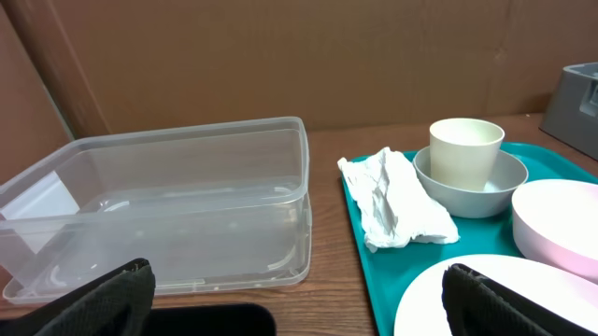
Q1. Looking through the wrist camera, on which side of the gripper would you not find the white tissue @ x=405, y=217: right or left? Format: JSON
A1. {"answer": "left"}

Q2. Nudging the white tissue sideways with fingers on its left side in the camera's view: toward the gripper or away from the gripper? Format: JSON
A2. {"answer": "away from the gripper"}

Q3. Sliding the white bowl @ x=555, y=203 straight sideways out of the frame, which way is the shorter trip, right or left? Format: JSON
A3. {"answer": "right"}

